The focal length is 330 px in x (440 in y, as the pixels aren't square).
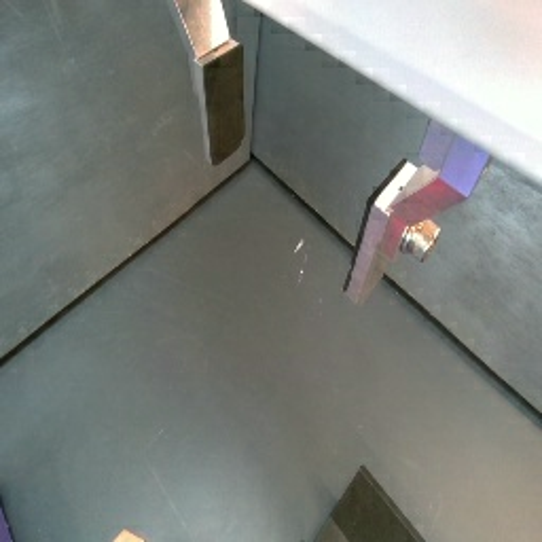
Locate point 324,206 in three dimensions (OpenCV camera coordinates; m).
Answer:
(0.069, -0.058, 0.380)

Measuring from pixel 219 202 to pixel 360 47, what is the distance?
34.3 cm

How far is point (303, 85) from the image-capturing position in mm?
345

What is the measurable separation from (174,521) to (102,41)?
1.125 ft

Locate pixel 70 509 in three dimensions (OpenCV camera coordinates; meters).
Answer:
(-0.148, 0.136, 0.251)

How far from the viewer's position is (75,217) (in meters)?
0.326

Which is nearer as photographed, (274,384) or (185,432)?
(185,432)

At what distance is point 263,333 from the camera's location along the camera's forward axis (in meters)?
0.323

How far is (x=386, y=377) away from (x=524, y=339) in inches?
4.59

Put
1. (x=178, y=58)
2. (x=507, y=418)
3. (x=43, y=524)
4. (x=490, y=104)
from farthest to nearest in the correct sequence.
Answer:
1. (x=178, y=58)
2. (x=507, y=418)
3. (x=43, y=524)
4. (x=490, y=104)

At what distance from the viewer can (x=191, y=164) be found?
0.390m

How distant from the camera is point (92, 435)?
277mm

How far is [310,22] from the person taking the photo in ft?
0.254

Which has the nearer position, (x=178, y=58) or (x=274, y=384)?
(x=274, y=384)

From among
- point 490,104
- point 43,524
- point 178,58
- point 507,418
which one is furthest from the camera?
point 178,58

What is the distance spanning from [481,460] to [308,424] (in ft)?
0.470

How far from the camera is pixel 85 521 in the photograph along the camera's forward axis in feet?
0.812

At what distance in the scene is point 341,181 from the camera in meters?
0.354

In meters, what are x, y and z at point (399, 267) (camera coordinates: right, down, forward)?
(0.139, -0.004, 0.341)

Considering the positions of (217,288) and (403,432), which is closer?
(403,432)

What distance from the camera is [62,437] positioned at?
276mm

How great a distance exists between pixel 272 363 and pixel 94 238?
0.204 meters

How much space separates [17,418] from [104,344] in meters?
0.080
